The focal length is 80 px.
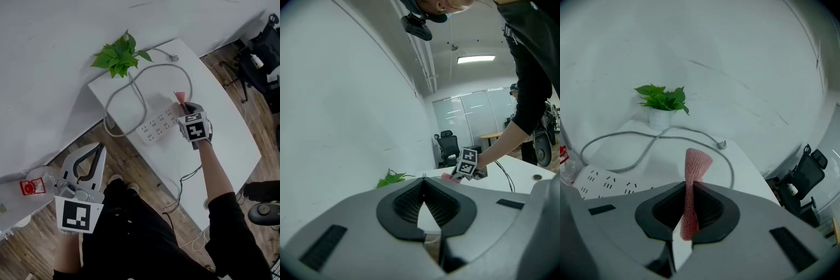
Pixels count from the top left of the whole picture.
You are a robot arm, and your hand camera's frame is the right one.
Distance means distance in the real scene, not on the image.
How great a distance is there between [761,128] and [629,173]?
0.774 meters

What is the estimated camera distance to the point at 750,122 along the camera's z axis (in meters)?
0.499

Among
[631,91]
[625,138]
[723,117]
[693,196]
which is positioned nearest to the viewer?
[693,196]

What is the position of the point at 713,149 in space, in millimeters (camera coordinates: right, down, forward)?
(58, 43, 351)

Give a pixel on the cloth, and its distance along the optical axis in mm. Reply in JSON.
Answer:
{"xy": [694, 175], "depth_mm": 101}

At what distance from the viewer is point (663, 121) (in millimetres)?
295

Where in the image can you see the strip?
(600,184)

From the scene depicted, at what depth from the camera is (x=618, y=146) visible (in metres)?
0.181

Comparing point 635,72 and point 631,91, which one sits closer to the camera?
point 635,72

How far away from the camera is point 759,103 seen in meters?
0.438

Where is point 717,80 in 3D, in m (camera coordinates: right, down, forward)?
(0.083, -0.274, 0.328)

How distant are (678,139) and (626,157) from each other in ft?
0.654

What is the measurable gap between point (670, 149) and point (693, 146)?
94mm

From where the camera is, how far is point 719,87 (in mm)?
349

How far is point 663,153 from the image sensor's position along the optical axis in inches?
9.28

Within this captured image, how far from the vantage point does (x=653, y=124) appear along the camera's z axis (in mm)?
298

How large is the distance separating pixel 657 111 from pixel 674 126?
146mm

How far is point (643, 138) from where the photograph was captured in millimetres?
251

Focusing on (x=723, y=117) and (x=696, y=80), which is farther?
(x=723, y=117)
